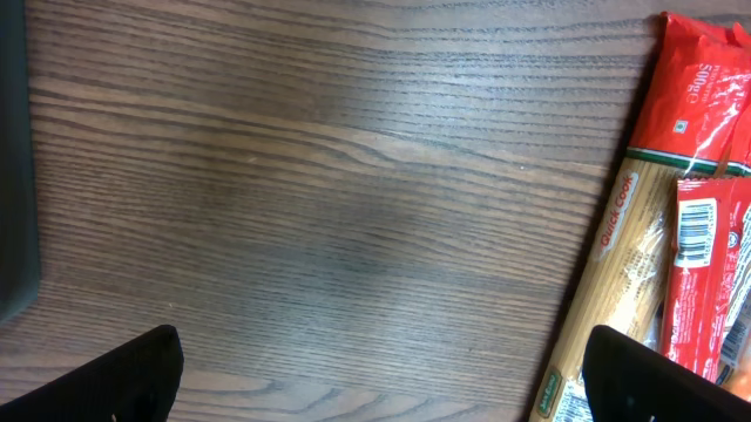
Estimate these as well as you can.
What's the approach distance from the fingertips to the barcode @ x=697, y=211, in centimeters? ~8.6 centimeters
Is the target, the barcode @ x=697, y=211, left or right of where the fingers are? right
